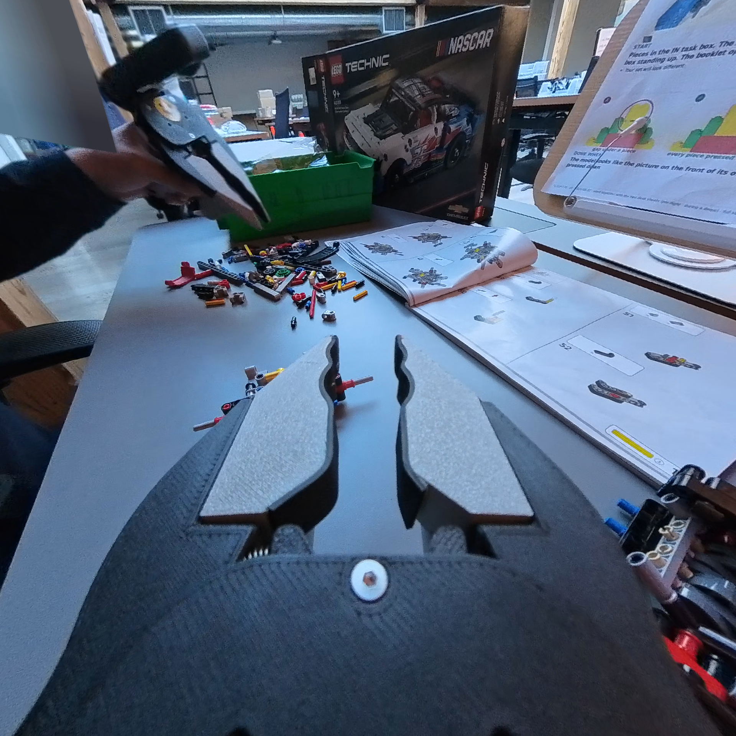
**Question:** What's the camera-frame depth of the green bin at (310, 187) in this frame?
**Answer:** 0.544 m

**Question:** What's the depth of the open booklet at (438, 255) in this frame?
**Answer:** 0.437 m

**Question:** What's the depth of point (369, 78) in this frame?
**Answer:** 0.572 m

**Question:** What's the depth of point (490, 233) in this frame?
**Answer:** 0.431 m

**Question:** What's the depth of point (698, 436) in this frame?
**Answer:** 0.198 m

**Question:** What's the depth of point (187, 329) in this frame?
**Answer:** 0.349 m

